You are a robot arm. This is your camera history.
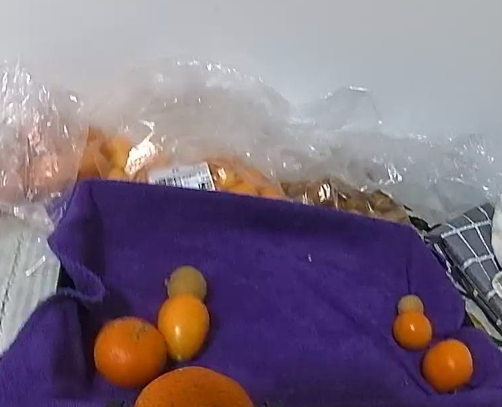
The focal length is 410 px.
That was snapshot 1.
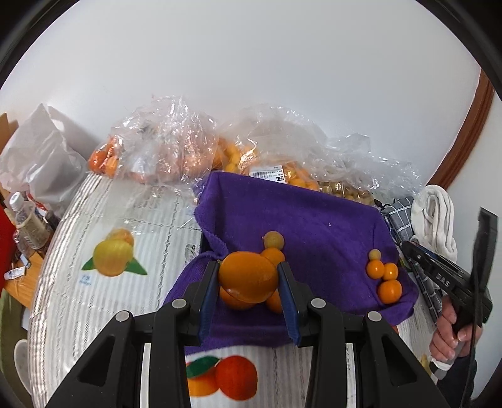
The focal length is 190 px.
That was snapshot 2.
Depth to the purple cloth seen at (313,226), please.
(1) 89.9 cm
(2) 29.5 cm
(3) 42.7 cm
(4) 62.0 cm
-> 2
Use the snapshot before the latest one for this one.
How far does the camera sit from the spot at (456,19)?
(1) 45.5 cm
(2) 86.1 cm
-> 1
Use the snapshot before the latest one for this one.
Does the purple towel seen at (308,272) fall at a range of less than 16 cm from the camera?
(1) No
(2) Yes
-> 1
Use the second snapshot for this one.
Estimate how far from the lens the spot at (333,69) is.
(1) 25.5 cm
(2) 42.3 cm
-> 1
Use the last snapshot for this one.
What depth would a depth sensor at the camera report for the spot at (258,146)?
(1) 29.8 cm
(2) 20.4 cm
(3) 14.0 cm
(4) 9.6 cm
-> 1
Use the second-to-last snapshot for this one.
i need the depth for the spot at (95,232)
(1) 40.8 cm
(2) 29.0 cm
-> 2
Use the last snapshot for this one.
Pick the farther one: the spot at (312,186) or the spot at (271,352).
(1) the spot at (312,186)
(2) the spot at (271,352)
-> 1
